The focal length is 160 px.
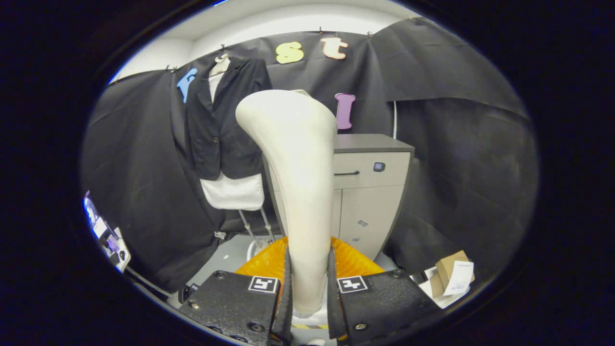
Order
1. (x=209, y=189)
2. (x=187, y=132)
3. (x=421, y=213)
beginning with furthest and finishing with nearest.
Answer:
1. (x=421, y=213)
2. (x=209, y=189)
3. (x=187, y=132)

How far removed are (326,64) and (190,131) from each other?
992 millimetres

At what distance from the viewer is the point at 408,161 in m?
0.485

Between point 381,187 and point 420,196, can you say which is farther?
point 420,196

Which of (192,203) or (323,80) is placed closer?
(323,80)

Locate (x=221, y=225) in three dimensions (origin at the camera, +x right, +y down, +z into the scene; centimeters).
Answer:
(-97.0, 61.3, 136.9)

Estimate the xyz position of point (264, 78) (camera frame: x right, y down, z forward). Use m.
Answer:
(-0.204, -0.473, 0.511)

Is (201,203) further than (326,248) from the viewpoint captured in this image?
Yes

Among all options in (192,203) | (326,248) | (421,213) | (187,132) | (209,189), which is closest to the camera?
(326,248)

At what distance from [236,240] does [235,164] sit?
118.2 cm

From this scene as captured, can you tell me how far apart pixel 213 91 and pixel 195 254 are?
5.095 feet

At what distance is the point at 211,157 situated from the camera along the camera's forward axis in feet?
1.868

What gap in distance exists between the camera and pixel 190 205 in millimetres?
1055

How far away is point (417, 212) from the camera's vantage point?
793 mm

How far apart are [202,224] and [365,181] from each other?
1511mm

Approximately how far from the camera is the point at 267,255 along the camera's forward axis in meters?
0.094

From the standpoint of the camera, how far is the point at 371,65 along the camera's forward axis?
79.3 cm

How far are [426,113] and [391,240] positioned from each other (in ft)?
3.602

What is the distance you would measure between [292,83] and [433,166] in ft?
3.502

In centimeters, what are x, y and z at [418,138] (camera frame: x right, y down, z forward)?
(63.4, -25.2, 73.2)

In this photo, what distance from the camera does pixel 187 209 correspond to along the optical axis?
1.015 metres

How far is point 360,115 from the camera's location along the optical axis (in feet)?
3.303

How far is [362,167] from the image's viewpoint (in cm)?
50.5
